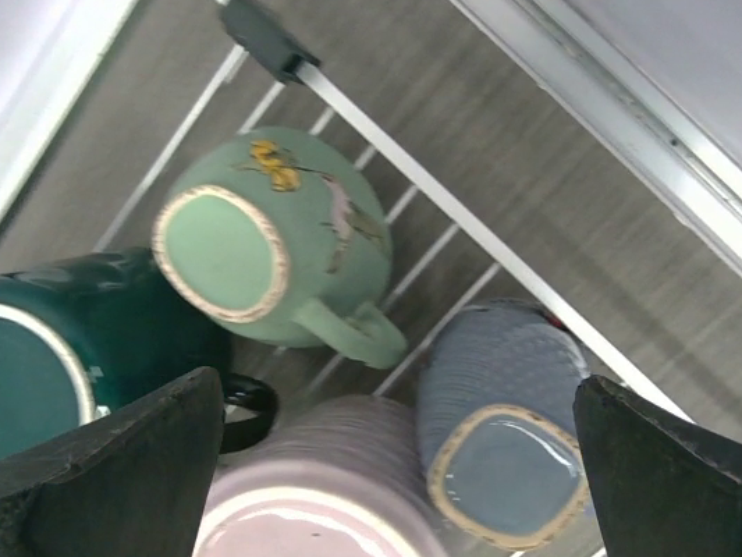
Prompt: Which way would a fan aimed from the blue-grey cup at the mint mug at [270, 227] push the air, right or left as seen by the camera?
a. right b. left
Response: b

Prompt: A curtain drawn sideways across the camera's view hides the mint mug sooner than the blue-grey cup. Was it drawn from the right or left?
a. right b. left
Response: b

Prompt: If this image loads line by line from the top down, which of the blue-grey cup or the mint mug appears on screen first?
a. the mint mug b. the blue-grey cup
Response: a

